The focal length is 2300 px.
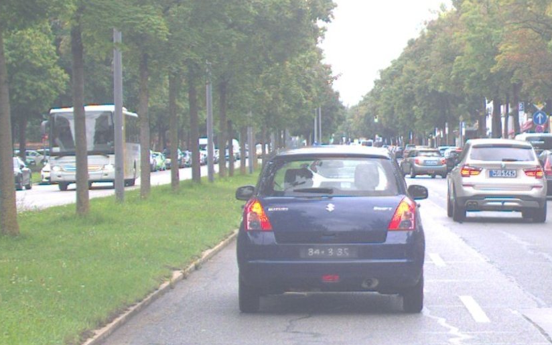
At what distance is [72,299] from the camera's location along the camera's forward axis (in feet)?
61.7

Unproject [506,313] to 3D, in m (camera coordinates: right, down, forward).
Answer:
(2.05, 1.25, 20.38)

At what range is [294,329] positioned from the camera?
19.0 meters

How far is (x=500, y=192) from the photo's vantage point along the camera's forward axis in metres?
44.3

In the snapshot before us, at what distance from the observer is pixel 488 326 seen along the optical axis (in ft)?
62.6

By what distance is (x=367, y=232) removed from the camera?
19.5m

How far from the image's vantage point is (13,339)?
14866 millimetres

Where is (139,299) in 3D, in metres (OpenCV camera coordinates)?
(-1.19, 1.11, 20.13)

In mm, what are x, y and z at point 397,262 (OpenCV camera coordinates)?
(1033, 763, 19462)

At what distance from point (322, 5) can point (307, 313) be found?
4323 cm

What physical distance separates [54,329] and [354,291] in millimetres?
4384

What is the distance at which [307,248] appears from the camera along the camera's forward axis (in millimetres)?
19634

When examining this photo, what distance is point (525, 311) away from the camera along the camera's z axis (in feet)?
68.3

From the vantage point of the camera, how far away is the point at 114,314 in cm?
1822
